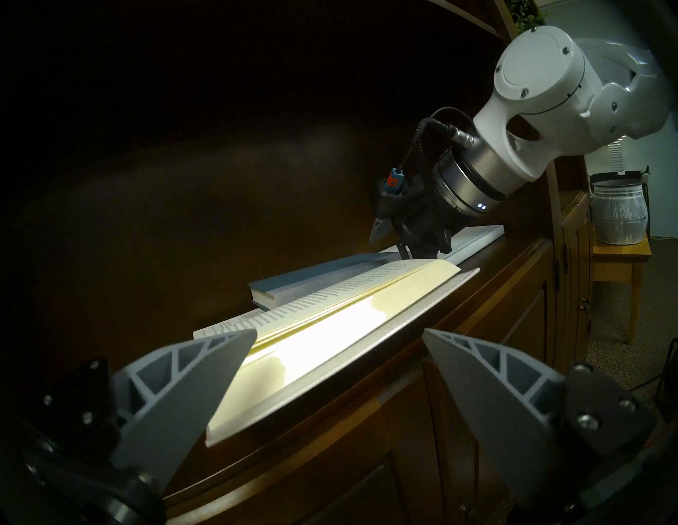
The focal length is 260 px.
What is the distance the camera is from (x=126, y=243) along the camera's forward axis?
13.30 inches

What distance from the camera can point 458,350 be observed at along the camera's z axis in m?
0.082

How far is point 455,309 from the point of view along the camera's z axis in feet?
0.956

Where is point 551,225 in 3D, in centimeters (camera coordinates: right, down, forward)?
(40.4, -7.3, 43.7)

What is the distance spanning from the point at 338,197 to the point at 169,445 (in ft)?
1.680

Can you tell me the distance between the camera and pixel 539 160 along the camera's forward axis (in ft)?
0.647

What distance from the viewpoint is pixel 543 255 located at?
0.406 meters

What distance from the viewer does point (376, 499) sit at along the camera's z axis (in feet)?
0.694

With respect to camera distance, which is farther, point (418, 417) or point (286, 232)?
point (286, 232)

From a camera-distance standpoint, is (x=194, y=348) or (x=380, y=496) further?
(x=380, y=496)

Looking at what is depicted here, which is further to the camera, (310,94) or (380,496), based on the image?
(310,94)

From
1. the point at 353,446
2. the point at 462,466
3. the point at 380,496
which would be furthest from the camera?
the point at 462,466

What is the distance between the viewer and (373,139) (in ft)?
1.895

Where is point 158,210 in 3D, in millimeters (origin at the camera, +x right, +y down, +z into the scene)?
(-272, -81, 360)

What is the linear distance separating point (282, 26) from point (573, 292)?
2.792 feet

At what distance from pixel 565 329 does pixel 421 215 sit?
23.17 inches

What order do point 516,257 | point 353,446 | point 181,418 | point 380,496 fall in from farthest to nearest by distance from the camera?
point 516,257
point 380,496
point 353,446
point 181,418

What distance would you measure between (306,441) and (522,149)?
291 millimetres

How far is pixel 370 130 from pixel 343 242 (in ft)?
0.888

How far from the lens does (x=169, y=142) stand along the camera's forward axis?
0.361m

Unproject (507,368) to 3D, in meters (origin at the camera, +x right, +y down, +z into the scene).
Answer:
(0.050, 0.031, 0.070)

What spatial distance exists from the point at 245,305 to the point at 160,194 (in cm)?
22.4

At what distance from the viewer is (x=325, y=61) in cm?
39.9
